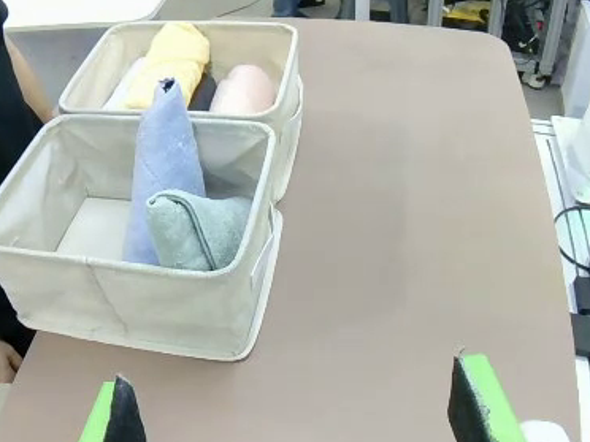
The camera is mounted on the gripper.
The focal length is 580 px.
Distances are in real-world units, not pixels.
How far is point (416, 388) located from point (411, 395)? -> I'd say 0.9cm.
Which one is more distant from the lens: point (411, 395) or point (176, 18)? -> My answer is point (176, 18).
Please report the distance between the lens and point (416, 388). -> Estimated at 55.2cm.
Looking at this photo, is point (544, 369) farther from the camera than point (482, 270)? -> No
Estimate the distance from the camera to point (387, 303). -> Around 62.4cm.
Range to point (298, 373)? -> The camera is 56.7cm from point (298, 373).
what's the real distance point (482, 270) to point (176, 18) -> Close to 283.3cm.
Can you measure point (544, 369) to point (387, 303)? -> Around 19.0cm, point to point.
